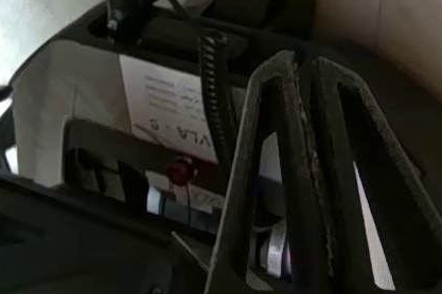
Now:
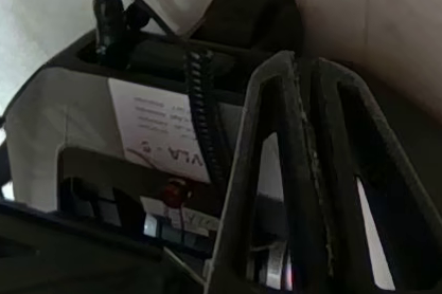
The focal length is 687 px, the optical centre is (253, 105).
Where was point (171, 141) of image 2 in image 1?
[180, 120]
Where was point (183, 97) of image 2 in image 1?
[195, 79]
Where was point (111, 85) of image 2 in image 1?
[122, 61]
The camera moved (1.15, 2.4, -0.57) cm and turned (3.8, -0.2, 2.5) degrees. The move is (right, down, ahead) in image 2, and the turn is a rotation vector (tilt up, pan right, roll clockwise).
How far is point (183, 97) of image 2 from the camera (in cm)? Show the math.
Same point in image 1: (195, 79)
Lens distortion: small
Corrected for the turn = (195, 79) rotated by (-3.8, 0.2, -2.5) degrees = (197, 127)
Disparity in y = 127 − 97 = 30 px
Pixels from centre = 127 − 105 = 22 px
Depth = (focal length × move down − pixels from centre × move ahead) / disparity = (687 × 2.4 − 22 × (-0.57)) / 30 = (1648.8 − (-12.54)) / 30 = 1661.34 / 30 = 55.4 cm
